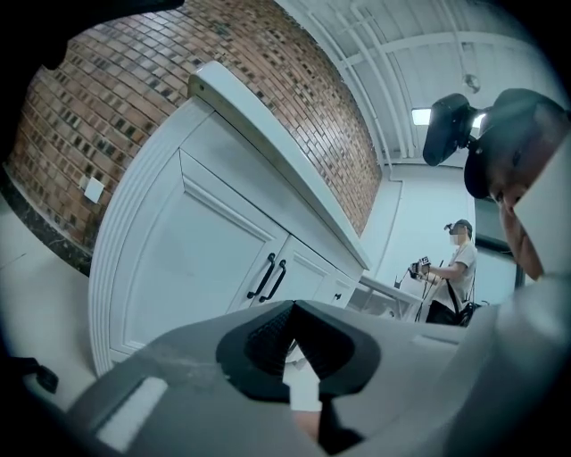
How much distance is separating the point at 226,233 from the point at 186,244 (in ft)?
0.240

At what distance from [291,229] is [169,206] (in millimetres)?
255

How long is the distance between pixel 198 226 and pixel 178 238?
4.0 centimetres

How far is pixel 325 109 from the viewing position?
898 millimetres

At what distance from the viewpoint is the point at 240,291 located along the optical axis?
0.919 ft

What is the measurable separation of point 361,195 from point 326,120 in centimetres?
98.4

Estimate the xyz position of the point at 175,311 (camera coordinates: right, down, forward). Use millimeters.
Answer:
(-227, 159, 195)

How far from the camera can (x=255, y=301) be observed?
307 millimetres

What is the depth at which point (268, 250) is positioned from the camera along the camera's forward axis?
0.308 m

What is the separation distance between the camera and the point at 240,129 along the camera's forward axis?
0.652 feet

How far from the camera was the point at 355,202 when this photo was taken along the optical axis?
146.5 cm

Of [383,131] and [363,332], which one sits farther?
[383,131]

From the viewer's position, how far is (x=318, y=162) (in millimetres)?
971

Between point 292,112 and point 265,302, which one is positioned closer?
point 265,302

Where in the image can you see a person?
[450,280]

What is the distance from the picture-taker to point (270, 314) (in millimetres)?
80

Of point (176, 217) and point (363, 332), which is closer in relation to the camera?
point (363, 332)

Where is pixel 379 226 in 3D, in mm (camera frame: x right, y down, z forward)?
(1228, -63, 1644)
